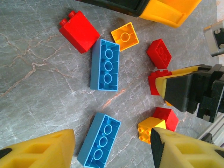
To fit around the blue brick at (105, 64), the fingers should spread 3.7 cm.
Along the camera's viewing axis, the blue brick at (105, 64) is 18.4 cm out.
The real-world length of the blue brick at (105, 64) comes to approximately 6.4 cm.
